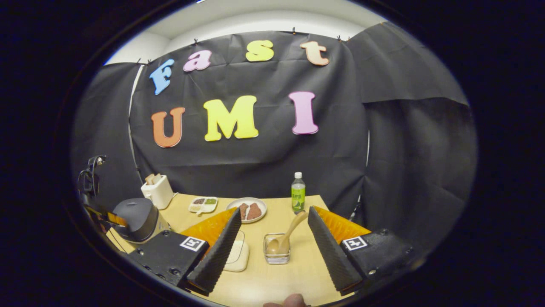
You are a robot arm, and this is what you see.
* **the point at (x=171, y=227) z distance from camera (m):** 0.43
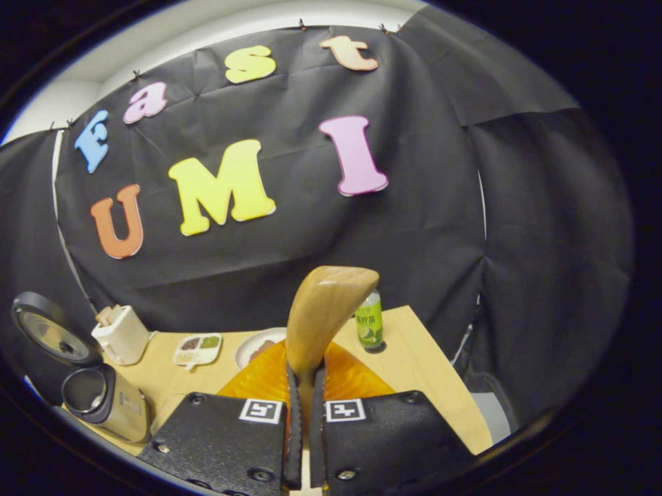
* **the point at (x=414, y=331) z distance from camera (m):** 0.51
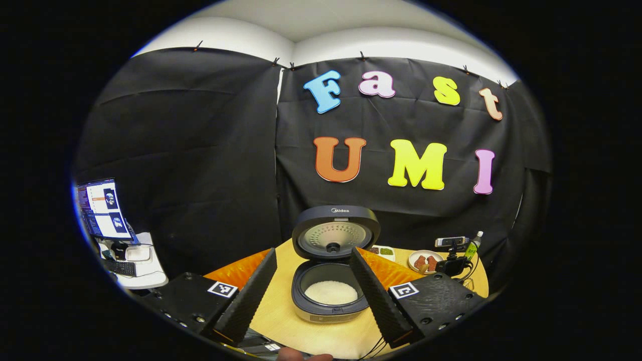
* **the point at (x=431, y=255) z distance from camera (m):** 0.54
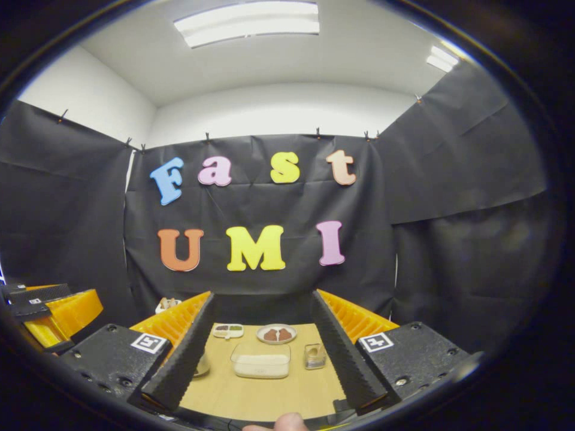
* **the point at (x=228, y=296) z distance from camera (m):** 1.05
